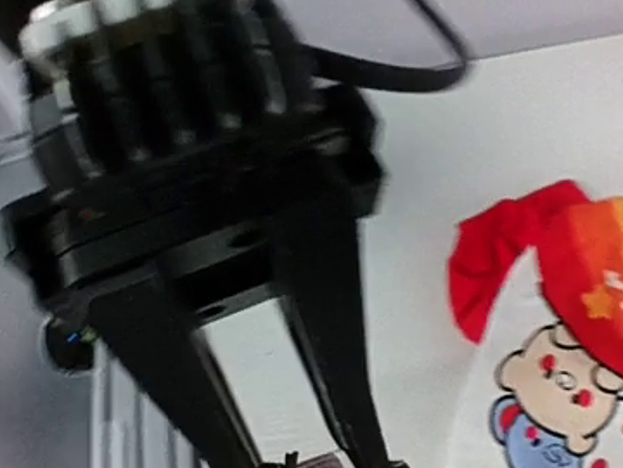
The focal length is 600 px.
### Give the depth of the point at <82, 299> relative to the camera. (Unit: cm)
About 12.8cm from the camera.

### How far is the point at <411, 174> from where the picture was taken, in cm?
58.2cm or so.

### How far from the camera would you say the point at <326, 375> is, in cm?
Close to 13.9cm.

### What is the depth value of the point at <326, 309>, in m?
Close to 0.141m.

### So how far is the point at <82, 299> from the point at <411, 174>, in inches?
Just about 19.1in.

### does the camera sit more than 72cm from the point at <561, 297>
No.

